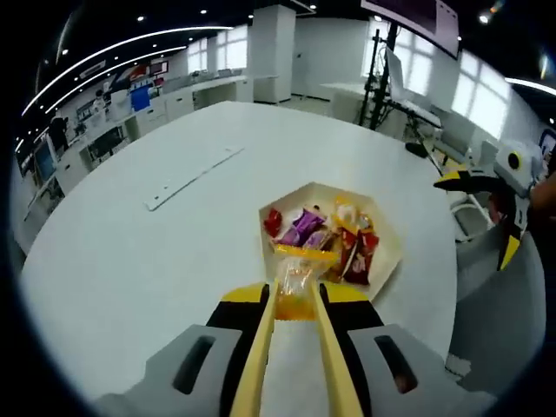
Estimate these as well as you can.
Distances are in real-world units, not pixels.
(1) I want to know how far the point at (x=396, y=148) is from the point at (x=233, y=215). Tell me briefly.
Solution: 0.590m or so.
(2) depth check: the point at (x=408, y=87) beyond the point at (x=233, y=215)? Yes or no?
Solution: yes
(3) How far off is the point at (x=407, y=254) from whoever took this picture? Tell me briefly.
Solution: The camera is 0.255m from the point at (x=407, y=254).
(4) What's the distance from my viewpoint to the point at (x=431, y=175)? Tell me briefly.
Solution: About 0.450m from the camera.
